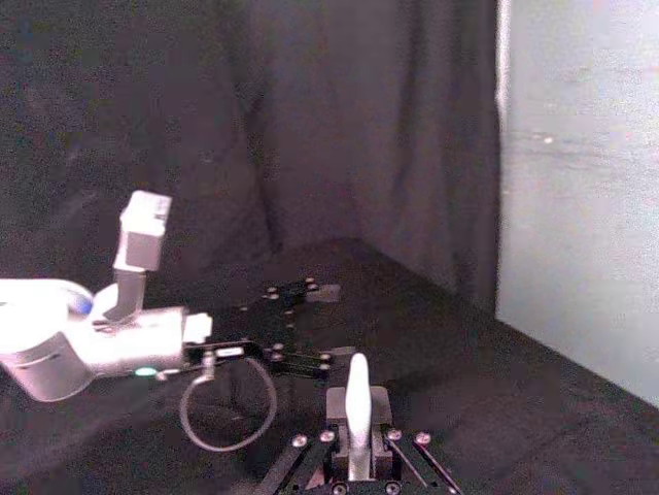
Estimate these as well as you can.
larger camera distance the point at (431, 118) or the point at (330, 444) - The point at (431, 118)
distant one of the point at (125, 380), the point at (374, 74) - The point at (374, 74)
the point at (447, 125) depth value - 32.2 inches
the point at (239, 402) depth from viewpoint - 18.3 inches
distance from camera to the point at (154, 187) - 29.1 inches
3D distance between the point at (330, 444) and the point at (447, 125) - 31.2 inches
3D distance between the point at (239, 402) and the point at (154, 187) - 17.8 inches
